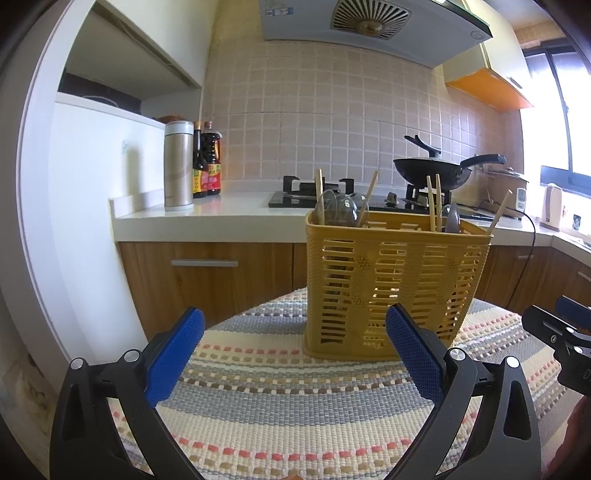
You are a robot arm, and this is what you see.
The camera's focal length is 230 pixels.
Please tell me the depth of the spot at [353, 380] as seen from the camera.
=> 7.6 inches.
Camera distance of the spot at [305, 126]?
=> 35.0 inches.
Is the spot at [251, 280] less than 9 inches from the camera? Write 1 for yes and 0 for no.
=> 0
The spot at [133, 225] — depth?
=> 15.2 inches.
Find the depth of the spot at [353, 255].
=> 7.1 inches.
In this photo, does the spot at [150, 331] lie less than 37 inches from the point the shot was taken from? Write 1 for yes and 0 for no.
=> 1
